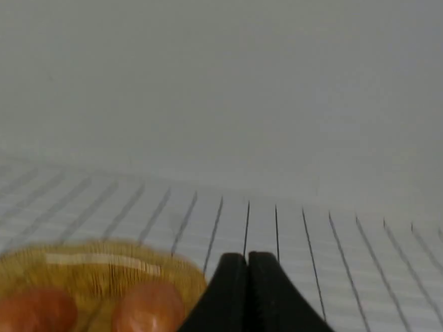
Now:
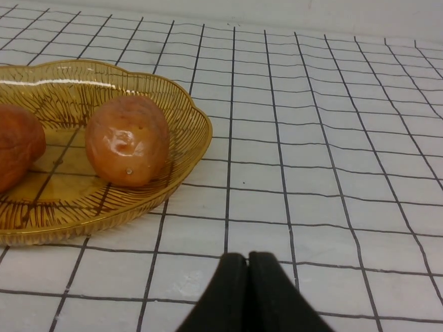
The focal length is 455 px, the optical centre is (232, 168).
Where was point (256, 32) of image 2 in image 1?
[268, 209]
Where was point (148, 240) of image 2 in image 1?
out of view
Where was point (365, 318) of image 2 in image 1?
out of view
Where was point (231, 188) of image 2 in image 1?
out of view
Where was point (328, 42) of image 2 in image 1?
[332, 221]
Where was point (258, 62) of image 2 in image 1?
[267, 240]
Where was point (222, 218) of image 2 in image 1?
out of view
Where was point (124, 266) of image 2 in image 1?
out of view
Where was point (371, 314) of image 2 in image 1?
out of view
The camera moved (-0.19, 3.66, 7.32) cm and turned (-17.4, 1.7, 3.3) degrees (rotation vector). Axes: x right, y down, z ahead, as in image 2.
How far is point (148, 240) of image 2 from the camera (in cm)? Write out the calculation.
Match in image 1: out of view, so can't triangulate
Depth ≈ 31.6 cm
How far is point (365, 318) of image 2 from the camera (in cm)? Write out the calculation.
Match in image 1: out of view, so can't triangulate
Depth ≈ 28.2 cm
